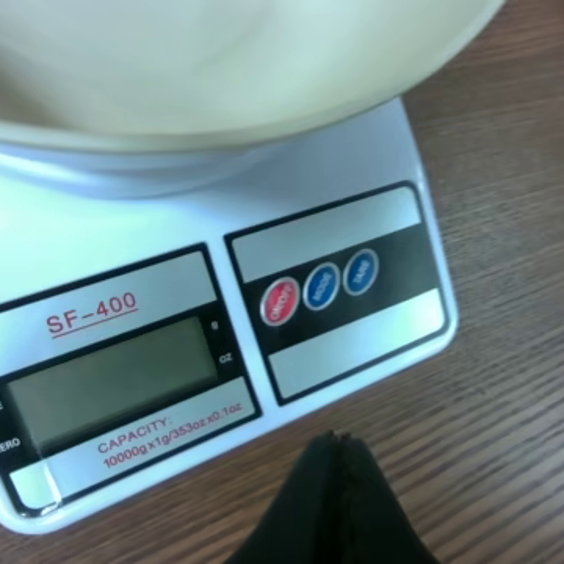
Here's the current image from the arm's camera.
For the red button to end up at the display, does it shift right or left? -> left
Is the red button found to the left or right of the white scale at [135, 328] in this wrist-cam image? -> right
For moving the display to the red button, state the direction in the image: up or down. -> up
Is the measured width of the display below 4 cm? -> yes
